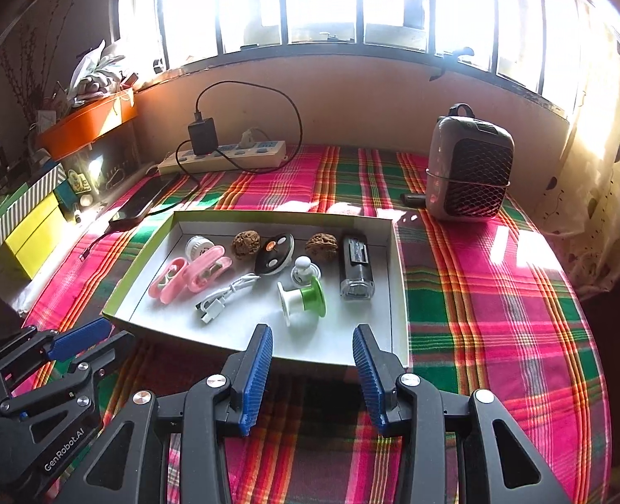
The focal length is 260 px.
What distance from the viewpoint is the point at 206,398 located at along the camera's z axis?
0.065 m

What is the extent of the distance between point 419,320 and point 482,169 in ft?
0.615

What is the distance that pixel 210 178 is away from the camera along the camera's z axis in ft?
1.329

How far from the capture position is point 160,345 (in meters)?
0.171

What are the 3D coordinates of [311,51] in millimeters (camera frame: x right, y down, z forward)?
(3, -376, 368)

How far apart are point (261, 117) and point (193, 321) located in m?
0.434

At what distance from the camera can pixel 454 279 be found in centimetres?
22.2

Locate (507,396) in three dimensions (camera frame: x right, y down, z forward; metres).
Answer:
(0.156, 0.110, 0.131)

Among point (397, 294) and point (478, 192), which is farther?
point (478, 192)

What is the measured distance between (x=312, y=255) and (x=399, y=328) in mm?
102

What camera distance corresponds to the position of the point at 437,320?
0.191 m

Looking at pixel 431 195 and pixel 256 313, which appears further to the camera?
pixel 431 195

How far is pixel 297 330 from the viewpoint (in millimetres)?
190

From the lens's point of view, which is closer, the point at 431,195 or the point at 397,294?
the point at 397,294

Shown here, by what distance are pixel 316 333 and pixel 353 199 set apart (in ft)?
0.664

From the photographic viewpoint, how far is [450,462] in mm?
106

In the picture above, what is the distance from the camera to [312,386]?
6.20 inches
